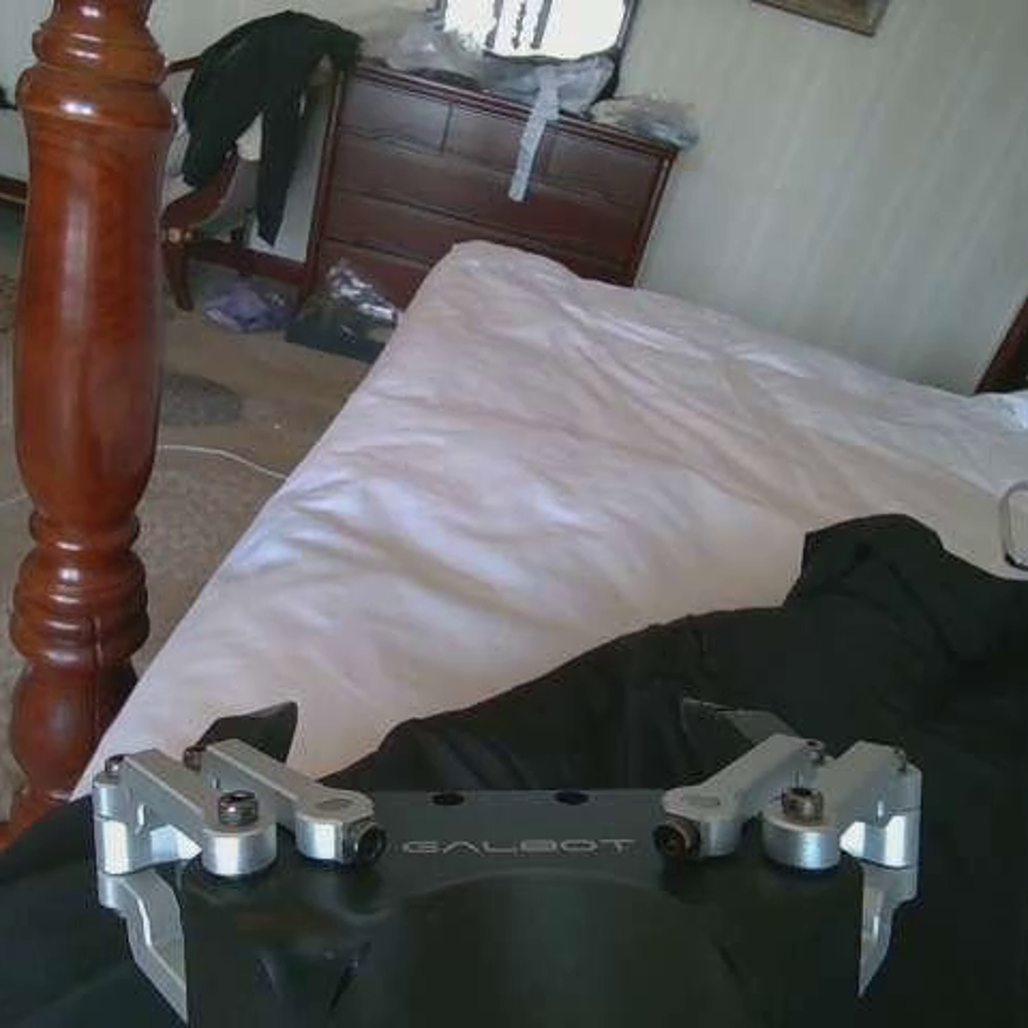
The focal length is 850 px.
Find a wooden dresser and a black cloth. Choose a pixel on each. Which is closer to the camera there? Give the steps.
Wooden dresser: pixel (422, 150), depth ≈ 286.9 cm
Black cloth: pixel (255, 73), depth ≈ 250.1 cm
Depths: 250.1 < 286.9
Closer: black cloth
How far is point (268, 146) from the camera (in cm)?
257.4
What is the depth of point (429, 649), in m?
0.434
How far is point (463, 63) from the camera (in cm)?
279.8
